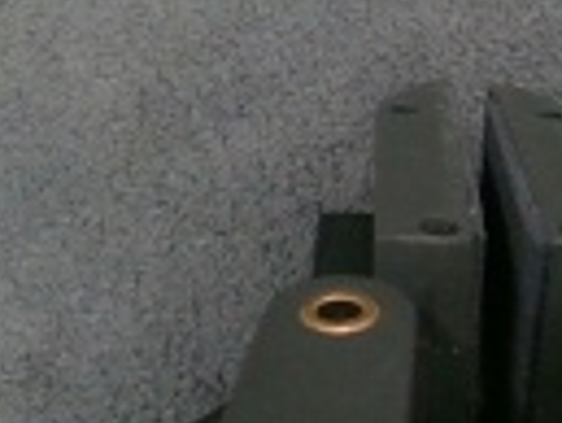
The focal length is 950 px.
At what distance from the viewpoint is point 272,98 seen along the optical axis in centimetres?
10.1

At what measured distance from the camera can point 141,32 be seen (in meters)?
0.103

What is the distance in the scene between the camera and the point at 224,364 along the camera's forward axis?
0.092m

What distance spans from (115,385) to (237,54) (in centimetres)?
3.6

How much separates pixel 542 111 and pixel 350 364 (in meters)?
0.038

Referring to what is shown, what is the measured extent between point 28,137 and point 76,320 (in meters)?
0.020

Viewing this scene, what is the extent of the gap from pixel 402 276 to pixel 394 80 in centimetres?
3.2

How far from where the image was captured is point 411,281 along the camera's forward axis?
0.076m

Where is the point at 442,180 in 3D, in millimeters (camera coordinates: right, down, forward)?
(14, -3, 82)

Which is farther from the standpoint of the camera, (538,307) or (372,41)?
(372,41)

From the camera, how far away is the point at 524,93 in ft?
0.309

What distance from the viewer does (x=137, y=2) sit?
10.5cm

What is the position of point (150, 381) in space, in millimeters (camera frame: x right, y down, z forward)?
(-12, 16, 92)

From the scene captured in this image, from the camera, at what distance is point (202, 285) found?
95 millimetres

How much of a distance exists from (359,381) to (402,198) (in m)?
0.021

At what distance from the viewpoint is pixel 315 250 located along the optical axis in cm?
8.7

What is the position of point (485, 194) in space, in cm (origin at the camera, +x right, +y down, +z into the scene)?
(2.0, -0.2, 9.2)

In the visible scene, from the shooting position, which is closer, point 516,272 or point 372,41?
point 516,272

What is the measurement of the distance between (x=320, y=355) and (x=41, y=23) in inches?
2.21

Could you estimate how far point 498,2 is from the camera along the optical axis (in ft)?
0.345
